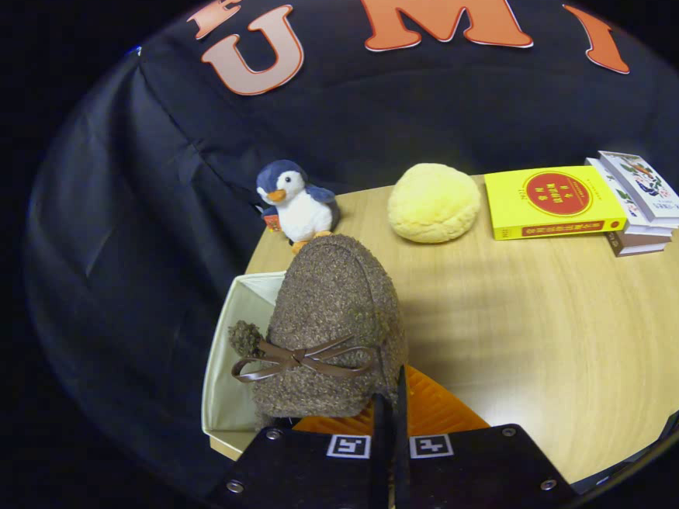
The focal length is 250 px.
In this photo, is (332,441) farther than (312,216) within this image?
No

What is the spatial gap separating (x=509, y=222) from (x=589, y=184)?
22.3 cm

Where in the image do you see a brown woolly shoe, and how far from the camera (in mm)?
[334,317], 131 mm

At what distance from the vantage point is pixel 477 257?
39.8 cm

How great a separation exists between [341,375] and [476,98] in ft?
2.024

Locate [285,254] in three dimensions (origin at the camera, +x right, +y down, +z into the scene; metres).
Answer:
(-0.138, -0.002, 0.635)

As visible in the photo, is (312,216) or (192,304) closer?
(312,216)

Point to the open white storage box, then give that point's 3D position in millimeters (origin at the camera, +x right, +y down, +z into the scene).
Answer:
(216,392), at (-175, 199, 261)

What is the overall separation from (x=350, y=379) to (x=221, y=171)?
3.232 feet

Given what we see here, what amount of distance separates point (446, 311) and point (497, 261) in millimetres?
138

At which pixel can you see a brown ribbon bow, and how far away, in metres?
[299,358], 0.117 metres

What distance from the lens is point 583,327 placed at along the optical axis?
0.759 feet

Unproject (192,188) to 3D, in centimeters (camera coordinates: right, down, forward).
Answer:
(-56.8, -28.2, 81.4)

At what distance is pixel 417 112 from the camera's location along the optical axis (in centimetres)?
49.5

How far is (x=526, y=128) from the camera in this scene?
0.401m

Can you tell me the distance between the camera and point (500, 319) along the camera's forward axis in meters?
0.314

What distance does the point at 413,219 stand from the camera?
40.1 cm

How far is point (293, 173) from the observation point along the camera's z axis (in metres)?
0.493

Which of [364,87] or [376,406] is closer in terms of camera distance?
[376,406]

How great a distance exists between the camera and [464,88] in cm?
38.9

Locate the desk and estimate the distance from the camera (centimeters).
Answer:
(570, 340), 23.4 centimeters
